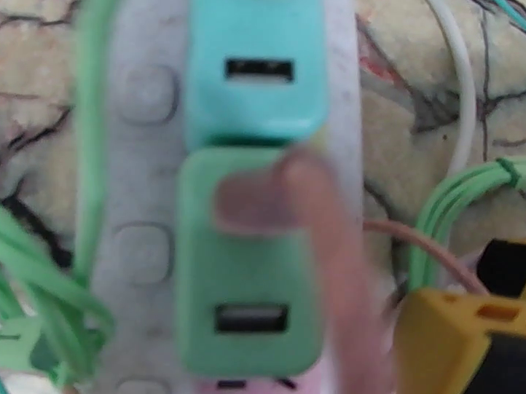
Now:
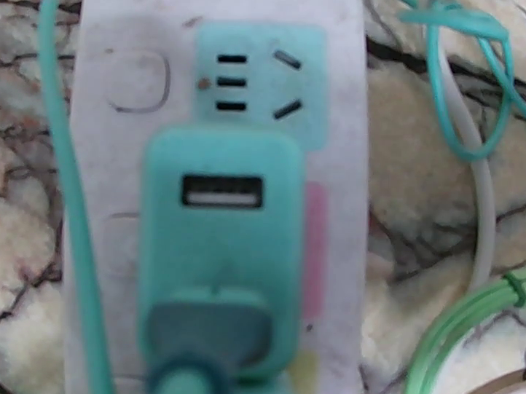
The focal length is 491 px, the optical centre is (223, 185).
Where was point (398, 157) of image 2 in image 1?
[416, 31]
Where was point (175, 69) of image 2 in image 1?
out of view
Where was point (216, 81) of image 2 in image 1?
out of view
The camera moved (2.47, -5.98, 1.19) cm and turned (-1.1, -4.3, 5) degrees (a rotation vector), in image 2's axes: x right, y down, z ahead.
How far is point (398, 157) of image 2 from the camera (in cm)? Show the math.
Match in image 1: (416, 31)
Lens distortion: too large to triangulate
Depth ≈ 15.0 cm
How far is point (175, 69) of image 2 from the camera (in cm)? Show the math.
Match in image 1: out of view, so can't triangulate
Depth ≈ 12.1 cm
